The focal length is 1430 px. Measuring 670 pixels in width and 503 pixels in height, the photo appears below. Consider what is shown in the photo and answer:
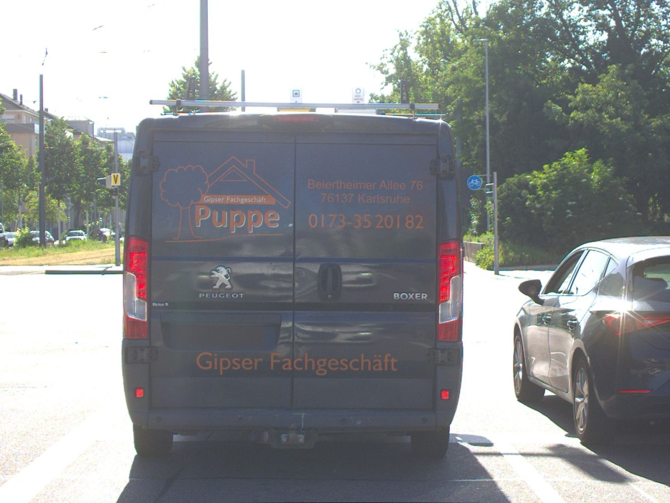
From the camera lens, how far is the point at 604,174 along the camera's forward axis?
5261 cm

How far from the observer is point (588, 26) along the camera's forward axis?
69912 mm

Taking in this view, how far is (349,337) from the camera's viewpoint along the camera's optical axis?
8284 millimetres

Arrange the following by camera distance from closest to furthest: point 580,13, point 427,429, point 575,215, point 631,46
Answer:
point 427,429, point 575,215, point 631,46, point 580,13

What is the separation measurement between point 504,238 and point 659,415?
4654 centimetres

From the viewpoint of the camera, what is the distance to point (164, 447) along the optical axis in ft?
29.2

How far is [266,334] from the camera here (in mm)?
8283

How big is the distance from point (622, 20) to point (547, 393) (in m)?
54.7

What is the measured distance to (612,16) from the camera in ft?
236

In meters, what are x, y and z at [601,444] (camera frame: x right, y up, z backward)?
(1.78, -1.28, -9.59)

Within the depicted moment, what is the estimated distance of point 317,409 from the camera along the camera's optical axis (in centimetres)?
826

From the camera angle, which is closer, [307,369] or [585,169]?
[307,369]

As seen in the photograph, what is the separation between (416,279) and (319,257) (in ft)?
1.87

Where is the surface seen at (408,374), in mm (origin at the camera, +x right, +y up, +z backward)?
(427, -703, -8303)

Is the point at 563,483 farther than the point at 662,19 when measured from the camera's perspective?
No

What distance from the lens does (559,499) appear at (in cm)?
803

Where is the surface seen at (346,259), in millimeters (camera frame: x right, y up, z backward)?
(64, -44, -8258)

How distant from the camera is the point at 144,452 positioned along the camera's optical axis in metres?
8.88

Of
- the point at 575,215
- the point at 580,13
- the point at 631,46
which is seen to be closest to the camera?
the point at 575,215

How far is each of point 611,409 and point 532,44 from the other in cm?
5646

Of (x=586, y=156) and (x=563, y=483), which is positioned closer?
(x=563, y=483)

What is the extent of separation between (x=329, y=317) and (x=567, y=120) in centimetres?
5244

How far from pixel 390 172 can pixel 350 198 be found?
27 centimetres
